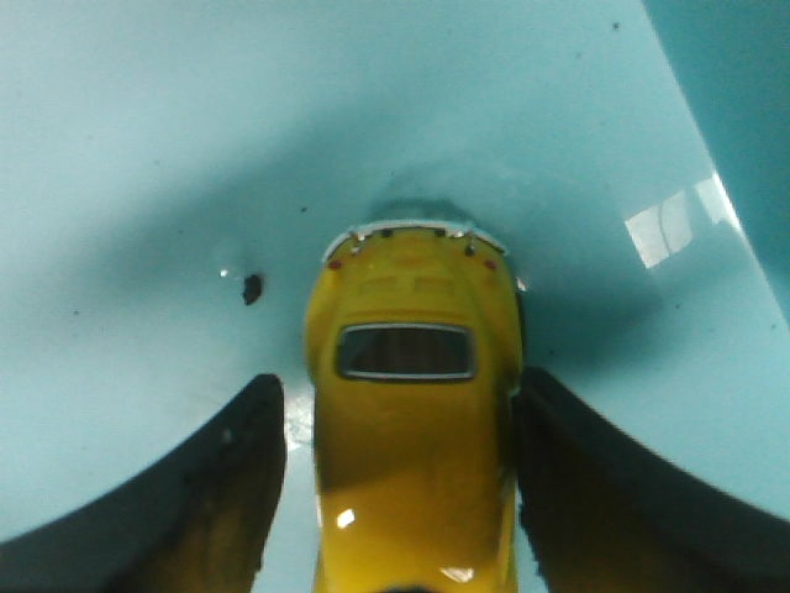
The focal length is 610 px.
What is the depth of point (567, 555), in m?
0.10
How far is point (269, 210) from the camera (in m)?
0.14
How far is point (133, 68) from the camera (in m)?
0.13
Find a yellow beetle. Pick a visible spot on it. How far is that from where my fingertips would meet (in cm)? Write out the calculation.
Where the fingertips would meet: pixel (393, 445), depth ≈ 11.6 cm
Yellow beetle: pixel (412, 332), depth ≈ 10.8 cm
Ahead = object depth − fingertip depth = 10.8 − 11.6 = -0.8 cm
Right of the fingertips ≈ 0.3 cm
Down from the fingertips ≈ -2.2 cm
Distance = √(ahead² + right² + down²) = √((-0.8)² + 0.3² + (-2.2)²) = 2.4 cm
